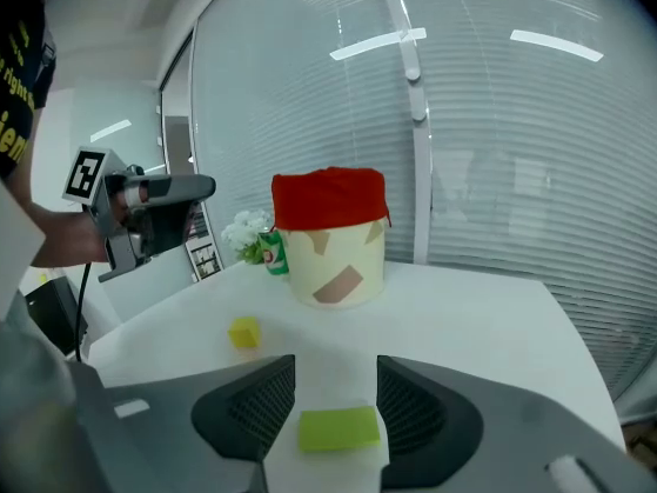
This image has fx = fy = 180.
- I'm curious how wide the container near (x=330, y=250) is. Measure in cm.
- 15.0 cm.
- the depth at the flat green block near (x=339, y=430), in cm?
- 10.5 cm.
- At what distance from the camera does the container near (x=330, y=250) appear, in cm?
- 23.0 cm.
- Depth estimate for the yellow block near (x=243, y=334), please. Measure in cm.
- 20.1 cm.
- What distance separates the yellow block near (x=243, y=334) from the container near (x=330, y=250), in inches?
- 6.2 in.
